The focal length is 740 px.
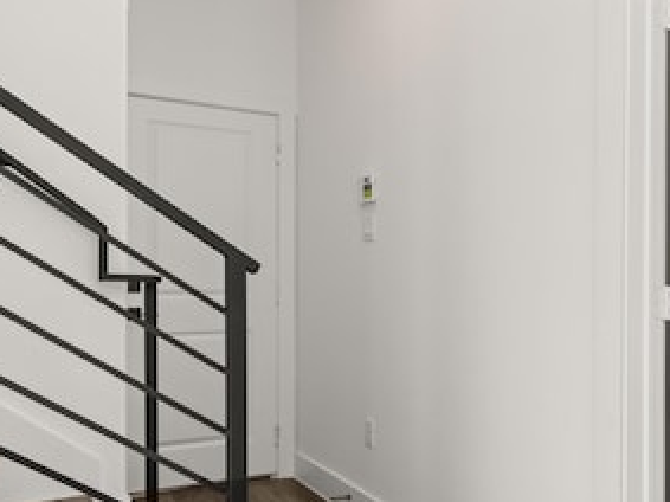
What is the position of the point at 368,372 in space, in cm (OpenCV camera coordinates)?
(17, 57, 339)

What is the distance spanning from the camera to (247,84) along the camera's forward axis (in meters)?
4.21

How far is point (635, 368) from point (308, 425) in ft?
8.04

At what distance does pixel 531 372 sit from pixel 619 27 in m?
1.05

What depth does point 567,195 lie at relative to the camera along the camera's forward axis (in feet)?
6.90

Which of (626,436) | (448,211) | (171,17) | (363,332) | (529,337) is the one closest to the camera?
(626,436)

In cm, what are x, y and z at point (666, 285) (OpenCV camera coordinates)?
(90, 9, 189)

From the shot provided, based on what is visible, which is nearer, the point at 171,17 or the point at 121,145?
the point at 121,145

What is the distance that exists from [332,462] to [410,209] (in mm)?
1456

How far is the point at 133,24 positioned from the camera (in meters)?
3.97

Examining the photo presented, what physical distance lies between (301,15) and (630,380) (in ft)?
10.1

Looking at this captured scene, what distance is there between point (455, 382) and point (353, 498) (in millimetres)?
1071

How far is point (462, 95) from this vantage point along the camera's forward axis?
8.78 feet

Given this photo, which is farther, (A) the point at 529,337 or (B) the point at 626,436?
(A) the point at 529,337

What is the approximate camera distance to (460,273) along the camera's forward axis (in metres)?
2.67

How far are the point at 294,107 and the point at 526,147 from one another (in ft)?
7.31

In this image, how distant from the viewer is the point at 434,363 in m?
2.85

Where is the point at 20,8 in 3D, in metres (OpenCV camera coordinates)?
(-0.98, -0.76, 2.56)

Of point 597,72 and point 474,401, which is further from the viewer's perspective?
point 474,401

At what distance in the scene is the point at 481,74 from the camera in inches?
101

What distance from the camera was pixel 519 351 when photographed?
7.60 feet

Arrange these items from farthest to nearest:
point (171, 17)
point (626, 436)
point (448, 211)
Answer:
point (171, 17), point (448, 211), point (626, 436)

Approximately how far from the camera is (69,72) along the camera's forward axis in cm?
259
